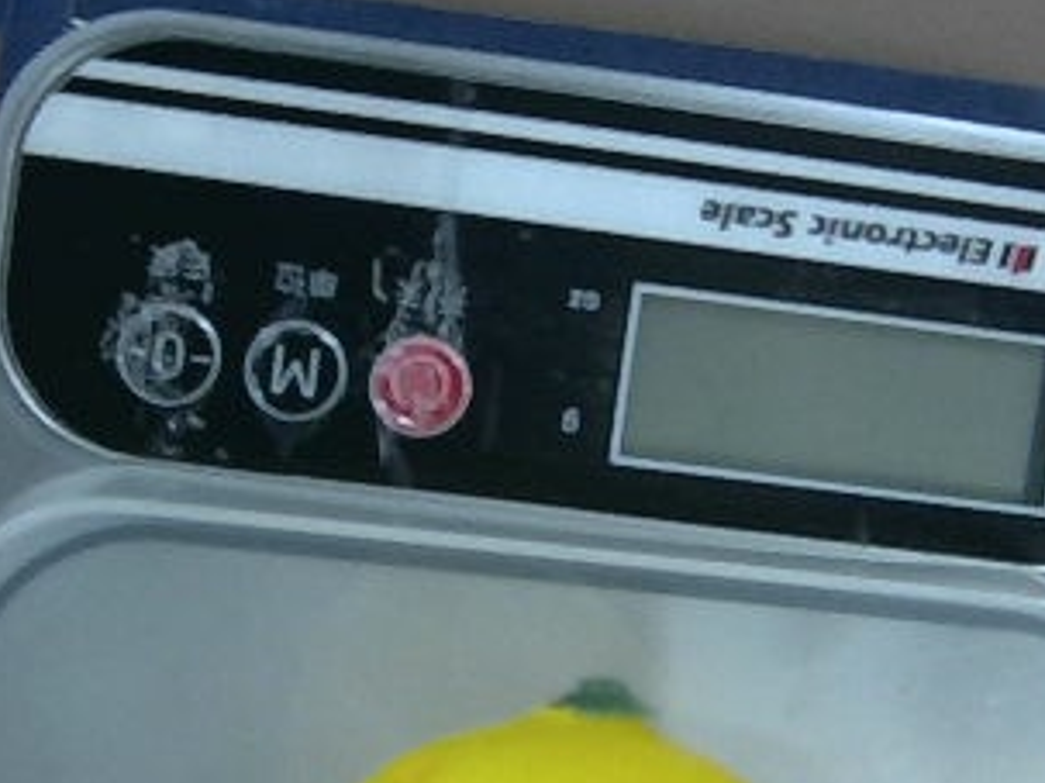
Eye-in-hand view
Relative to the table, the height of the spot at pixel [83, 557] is 3.4 cm.
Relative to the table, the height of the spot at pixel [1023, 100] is 0.0 cm.
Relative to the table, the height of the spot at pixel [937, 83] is 0.0 cm.
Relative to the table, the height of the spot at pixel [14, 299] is 2.2 cm.
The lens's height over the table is 20.7 cm.
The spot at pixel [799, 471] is 2.2 cm above the table.
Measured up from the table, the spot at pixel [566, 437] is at 2.3 cm.
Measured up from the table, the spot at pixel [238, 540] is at 3.5 cm.
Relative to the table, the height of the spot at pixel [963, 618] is 3.3 cm.
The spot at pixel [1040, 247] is 2.1 cm above the table.
